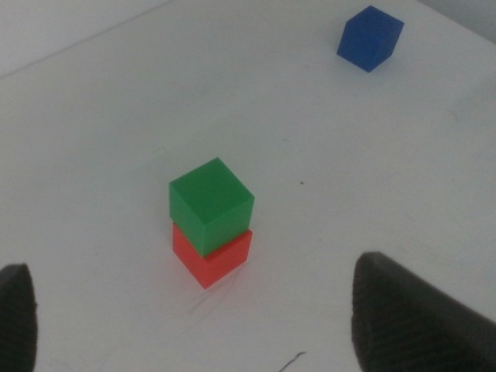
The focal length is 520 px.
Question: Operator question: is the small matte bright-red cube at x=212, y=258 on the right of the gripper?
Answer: yes

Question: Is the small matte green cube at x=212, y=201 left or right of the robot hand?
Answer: The small matte green cube at x=212, y=201? right.

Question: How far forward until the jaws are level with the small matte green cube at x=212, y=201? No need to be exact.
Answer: Roughly 0.27 metres ahead of the tips.

